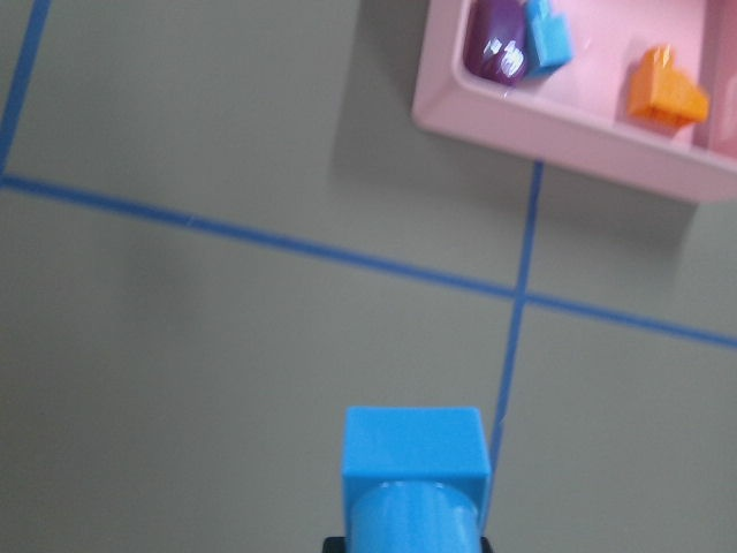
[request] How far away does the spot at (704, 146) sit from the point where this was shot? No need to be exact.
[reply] Approx. 504 millimetres.
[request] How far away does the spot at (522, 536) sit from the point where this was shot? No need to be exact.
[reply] Approx. 449 millimetres.
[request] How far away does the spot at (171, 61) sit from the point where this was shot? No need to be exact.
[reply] Approx. 404 millimetres.
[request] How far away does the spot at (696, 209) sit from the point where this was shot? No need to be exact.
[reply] Approx. 516 millimetres.
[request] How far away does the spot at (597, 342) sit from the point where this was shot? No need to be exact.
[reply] Approx. 479 millimetres.
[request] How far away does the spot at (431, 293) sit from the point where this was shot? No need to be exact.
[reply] Approx. 445 millimetres.
